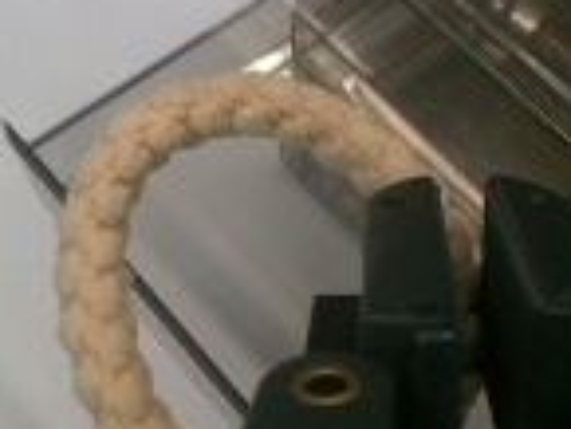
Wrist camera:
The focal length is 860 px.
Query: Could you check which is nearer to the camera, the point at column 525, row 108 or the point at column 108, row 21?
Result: The point at column 525, row 108
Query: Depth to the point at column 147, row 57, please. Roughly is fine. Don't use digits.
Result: Twenty-nine centimetres
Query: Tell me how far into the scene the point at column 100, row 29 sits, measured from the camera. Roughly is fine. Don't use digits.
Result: Twenty-nine centimetres
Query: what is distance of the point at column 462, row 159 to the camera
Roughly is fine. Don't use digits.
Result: Nineteen centimetres
